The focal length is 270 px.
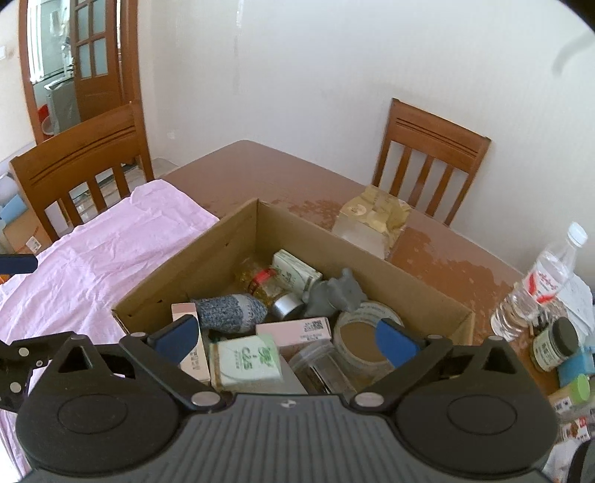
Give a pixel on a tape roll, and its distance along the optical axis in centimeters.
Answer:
(366, 334), 32.9 centimeters

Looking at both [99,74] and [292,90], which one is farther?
[99,74]

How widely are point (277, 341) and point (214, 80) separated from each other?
143.7 cm

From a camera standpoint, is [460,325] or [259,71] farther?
[259,71]

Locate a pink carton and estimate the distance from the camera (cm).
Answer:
(298, 331), 28.8 cm

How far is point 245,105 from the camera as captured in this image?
122.1 centimetres

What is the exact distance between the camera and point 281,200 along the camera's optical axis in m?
0.52

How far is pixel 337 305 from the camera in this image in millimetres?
288

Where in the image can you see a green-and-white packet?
(247, 359)

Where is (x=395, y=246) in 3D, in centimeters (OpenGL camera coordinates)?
(18.7, 1.4, -46.0)

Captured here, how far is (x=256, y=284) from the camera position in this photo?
1.058ft

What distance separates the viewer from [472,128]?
0.74 meters

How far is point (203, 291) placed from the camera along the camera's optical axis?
0.32 m

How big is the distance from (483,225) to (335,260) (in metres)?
0.94

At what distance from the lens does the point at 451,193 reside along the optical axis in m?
0.89

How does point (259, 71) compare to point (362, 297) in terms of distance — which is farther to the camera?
point (259, 71)

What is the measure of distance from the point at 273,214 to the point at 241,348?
16.1 cm

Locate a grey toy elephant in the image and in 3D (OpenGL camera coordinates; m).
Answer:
(335,294), at (0.048, -0.041, -0.285)

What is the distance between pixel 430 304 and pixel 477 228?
0.91 m

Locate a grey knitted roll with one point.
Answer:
(231, 312)

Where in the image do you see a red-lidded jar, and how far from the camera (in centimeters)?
(260,282), 32.0 centimeters

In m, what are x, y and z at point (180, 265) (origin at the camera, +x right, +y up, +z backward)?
(-0.108, -0.011, -0.263)

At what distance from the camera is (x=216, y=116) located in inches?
53.57
